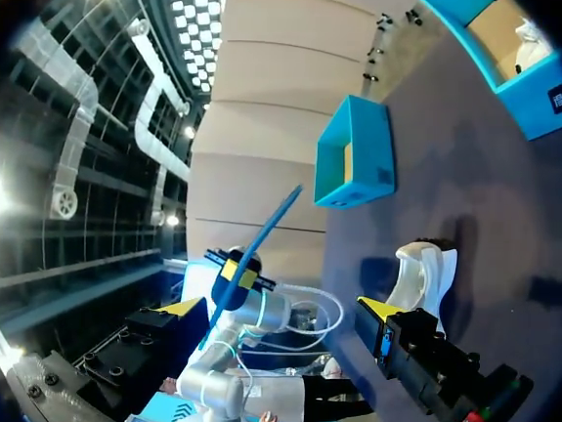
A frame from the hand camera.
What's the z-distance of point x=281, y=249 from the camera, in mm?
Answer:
2089 millimetres.
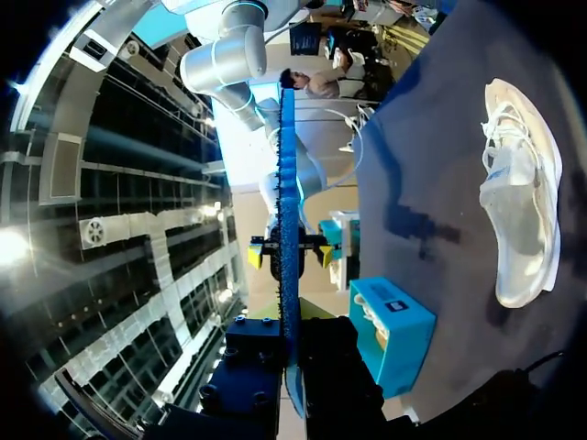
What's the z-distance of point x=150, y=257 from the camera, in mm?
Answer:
3580 millimetres.
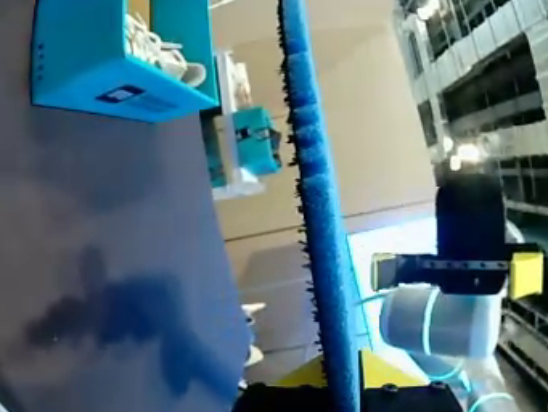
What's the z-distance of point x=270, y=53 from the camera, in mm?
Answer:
2501 millimetres.
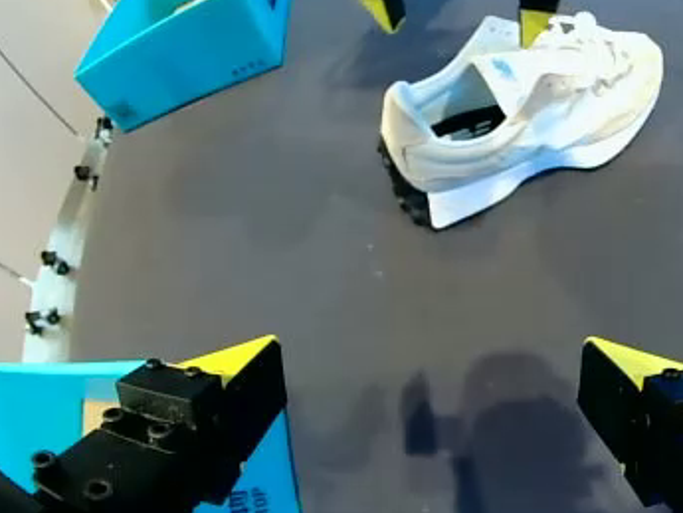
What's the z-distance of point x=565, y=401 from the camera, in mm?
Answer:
262 millimetres.
